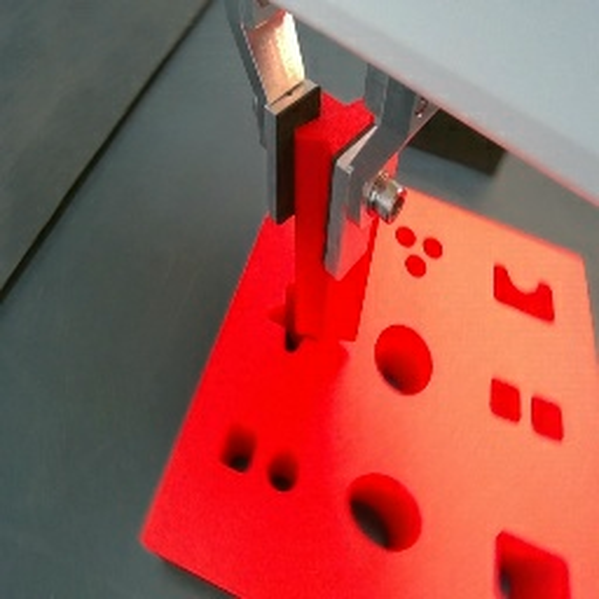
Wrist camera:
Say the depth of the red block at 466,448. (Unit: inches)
about 8.0 in
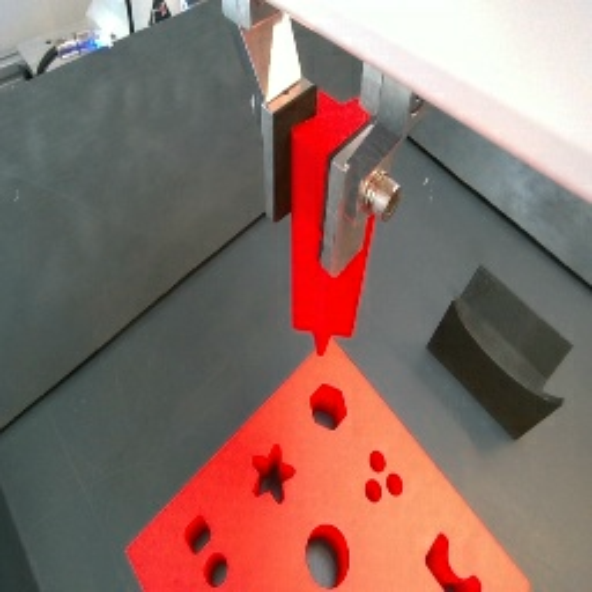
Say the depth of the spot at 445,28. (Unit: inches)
about 2.7 in
